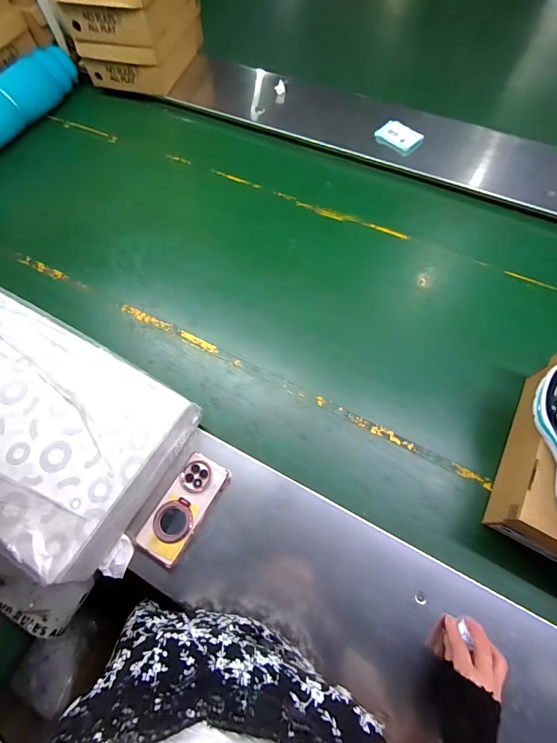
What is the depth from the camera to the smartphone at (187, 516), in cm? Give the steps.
Edge pixels: (212, 461), (151, 557)
True size parallel to the image plane ≈ 18.6 cm
Size in the image = √((212 − 151)² + (557 − 461)²) = 114 px
Focal length ≈ 350 px
Depth = focal length × true size / size in the image = 350 × 18.6 / 114 = 57.1 cm
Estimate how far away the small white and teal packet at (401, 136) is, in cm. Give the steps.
Edge pixels: (382, 126), (418, 145)
True size parallel to the image plane ≈ 11.1 cm
Size in the image = √((418 − 382)² + (145 − 126)²) = 41 px
Depth = focal length × true size / size in the image = 350 × 11.1 / 41 = 94.8 cm
